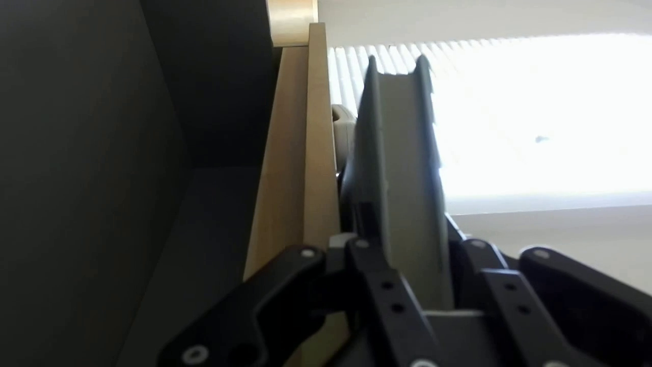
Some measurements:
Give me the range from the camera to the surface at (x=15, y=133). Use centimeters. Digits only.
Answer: 28.0
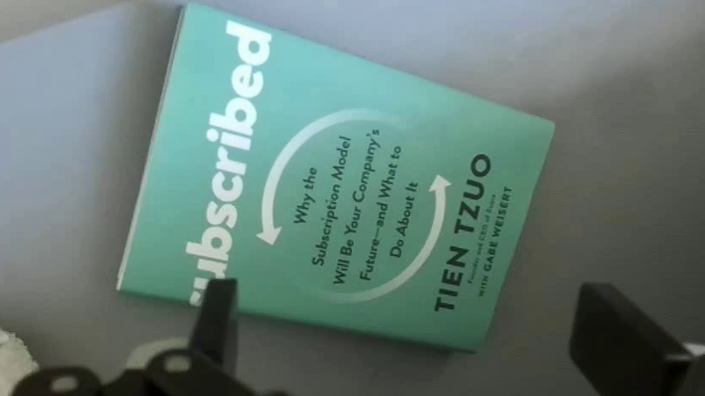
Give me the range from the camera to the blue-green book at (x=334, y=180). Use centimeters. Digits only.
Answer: 36.7
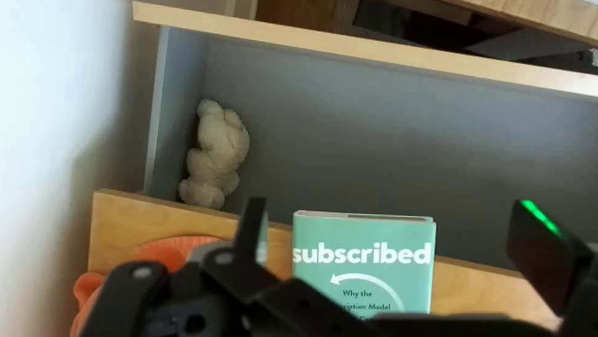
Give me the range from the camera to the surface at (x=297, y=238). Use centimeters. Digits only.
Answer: 51.6
